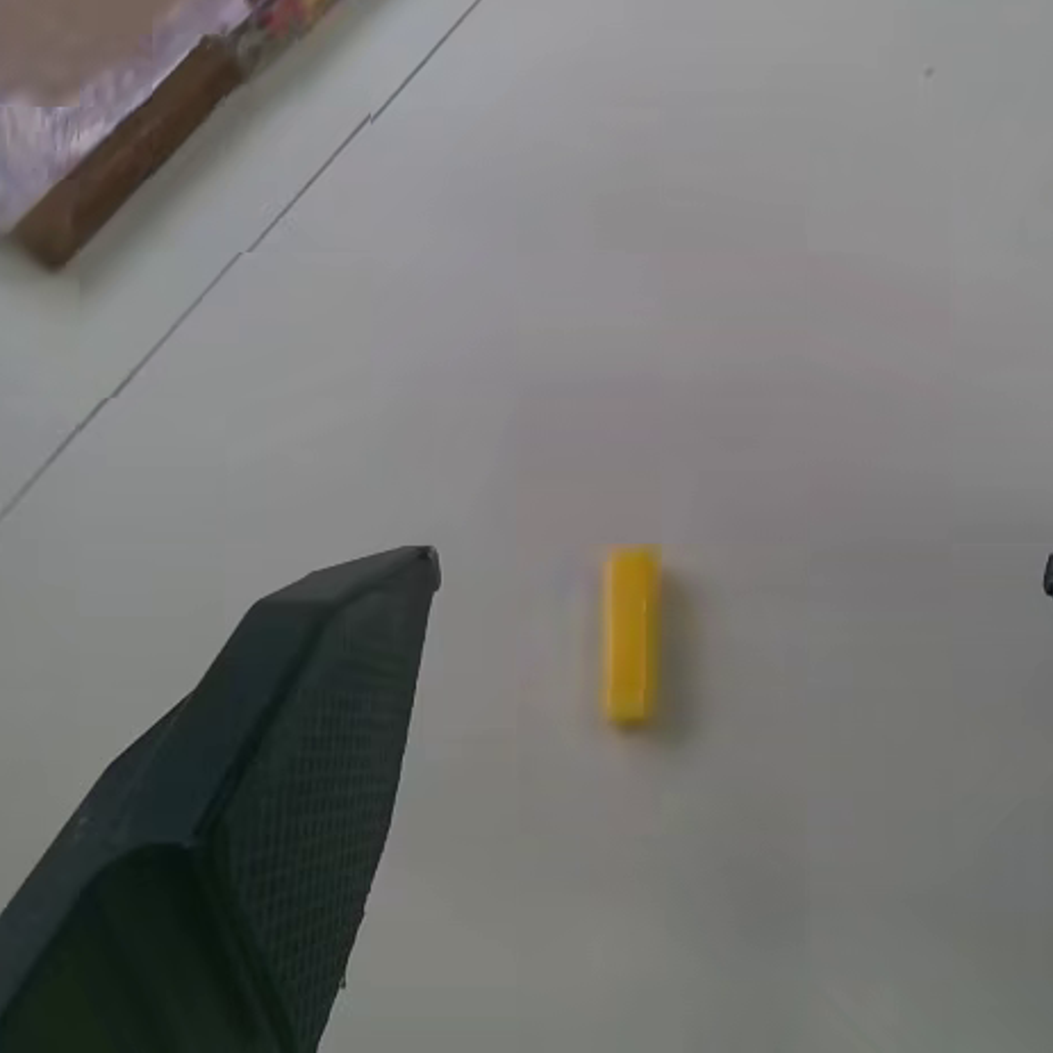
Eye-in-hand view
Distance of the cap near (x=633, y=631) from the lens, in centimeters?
17.3 centimeters from the camera.

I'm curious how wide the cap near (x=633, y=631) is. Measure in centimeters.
Around 1.1 centimeters, I'd say.

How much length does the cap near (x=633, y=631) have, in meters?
That's around 0.035 meters.

